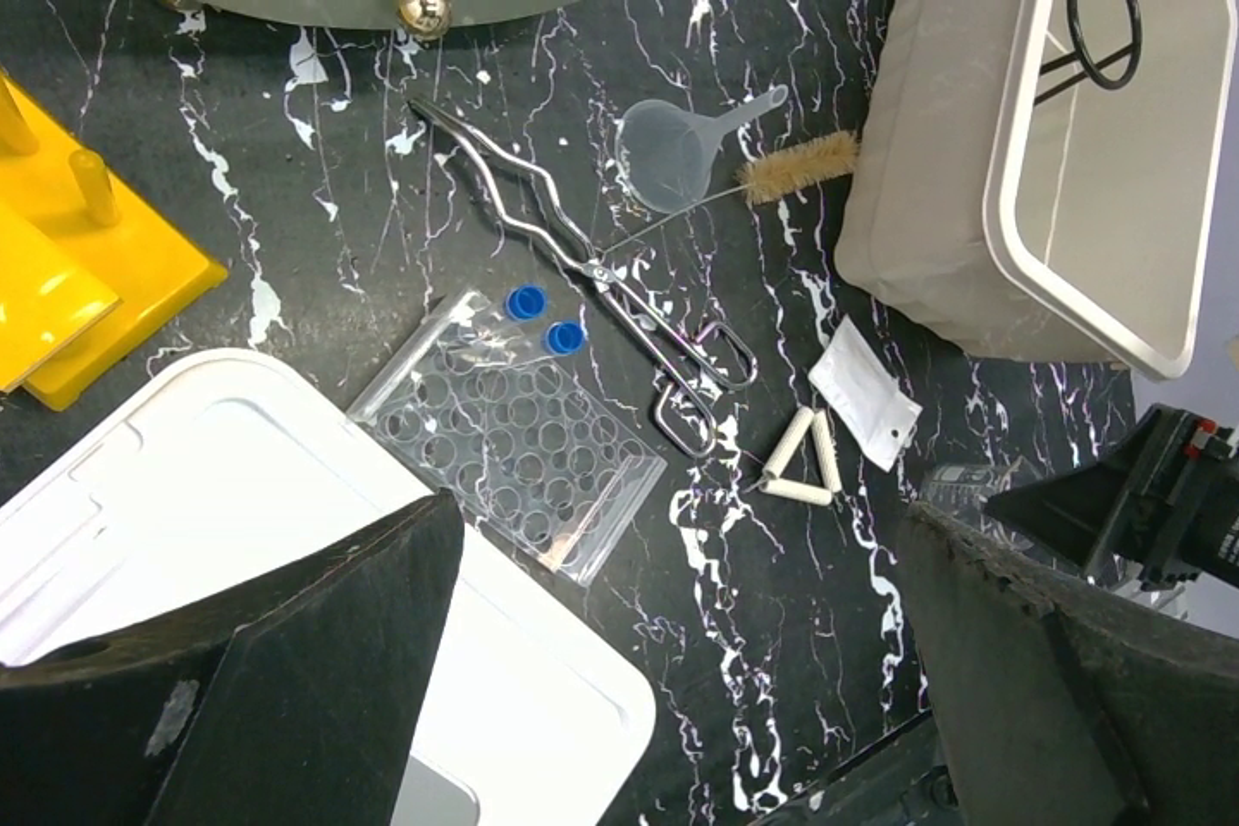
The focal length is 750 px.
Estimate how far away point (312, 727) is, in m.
0.091
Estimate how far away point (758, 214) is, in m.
0.460
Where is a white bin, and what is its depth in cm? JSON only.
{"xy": [1091, 202], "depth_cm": 54.5}
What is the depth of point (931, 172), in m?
0.417
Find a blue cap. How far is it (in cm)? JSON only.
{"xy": [529, 296], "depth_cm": 29.1}
